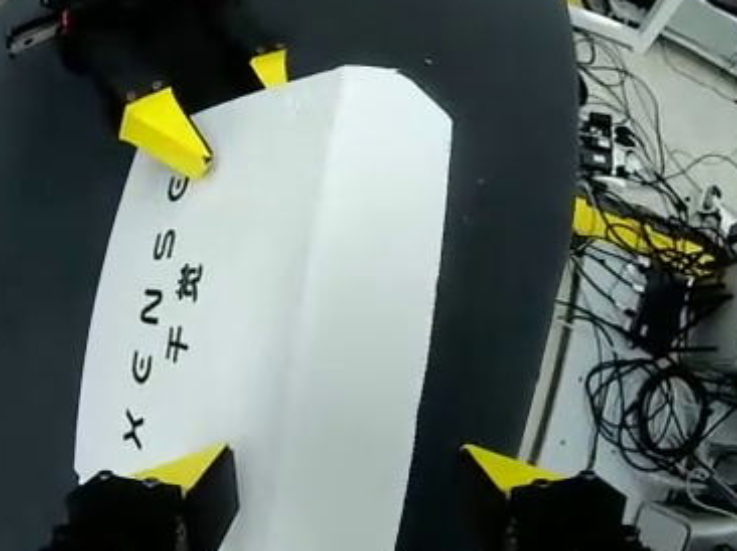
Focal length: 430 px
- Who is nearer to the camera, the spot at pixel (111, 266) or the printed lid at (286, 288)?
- The printed lid at (286, 288).
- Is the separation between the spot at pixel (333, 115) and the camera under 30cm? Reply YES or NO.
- YES.
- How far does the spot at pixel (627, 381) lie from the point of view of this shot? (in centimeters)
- That's 81.8cm.
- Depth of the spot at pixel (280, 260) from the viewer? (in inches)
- 5.1in.
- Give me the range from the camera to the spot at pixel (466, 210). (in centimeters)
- Depth: 23.0cm.
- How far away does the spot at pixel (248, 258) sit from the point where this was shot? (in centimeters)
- 13.6cm, roughly.
